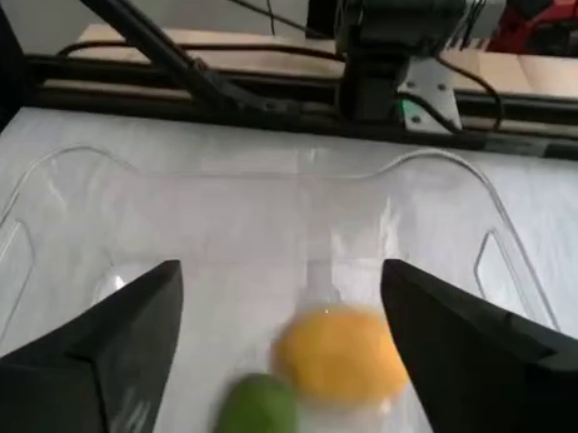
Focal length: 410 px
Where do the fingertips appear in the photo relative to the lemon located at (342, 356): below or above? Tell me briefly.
In the photo, the fingertips are above the lemon located at (342, 356).

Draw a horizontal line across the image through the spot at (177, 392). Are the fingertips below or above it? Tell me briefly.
In the image, the fingertips are above the spot at (177, 392).

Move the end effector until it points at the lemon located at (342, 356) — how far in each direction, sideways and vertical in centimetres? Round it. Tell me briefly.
4 centimetres to the right and 8 centimetres down, roughly.

